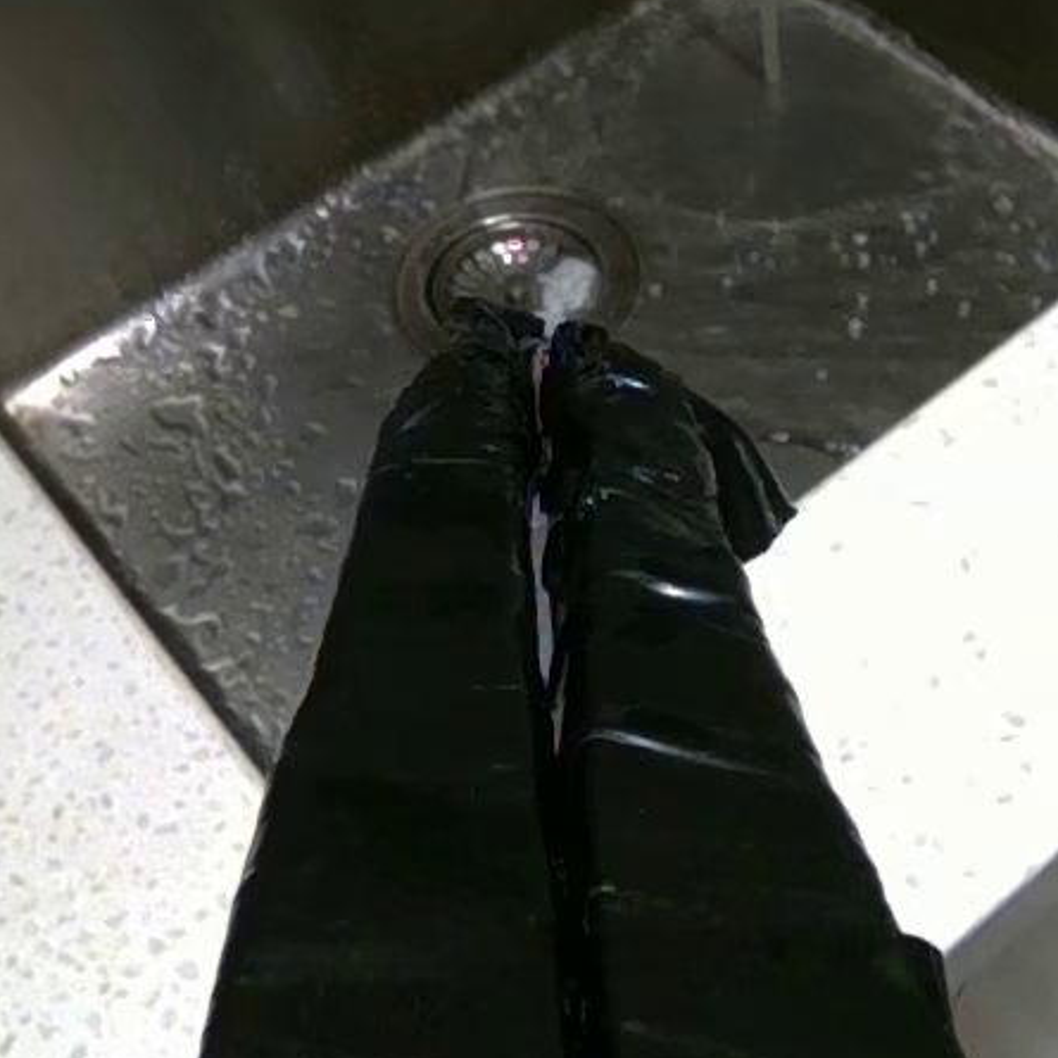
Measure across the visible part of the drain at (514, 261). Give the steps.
Real span ≈ 11.3 cm
Edges: (395, 279), (633, 245)
Span in the image = sqrt((633 - 395)^2 + (279 - 245)^2) = 240 px
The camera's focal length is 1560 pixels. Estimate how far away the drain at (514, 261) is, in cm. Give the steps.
Depth = focal length * real span / span in the image = 1560 * 11.3 / 240 = 73.5 cm
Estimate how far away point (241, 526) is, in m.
0.669
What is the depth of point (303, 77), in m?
0.722
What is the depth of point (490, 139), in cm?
77.8
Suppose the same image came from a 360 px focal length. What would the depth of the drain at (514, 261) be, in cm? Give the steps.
Depth = focal length * real span / span in the image = 360 * 11.3 / 240 = 17.0 cm
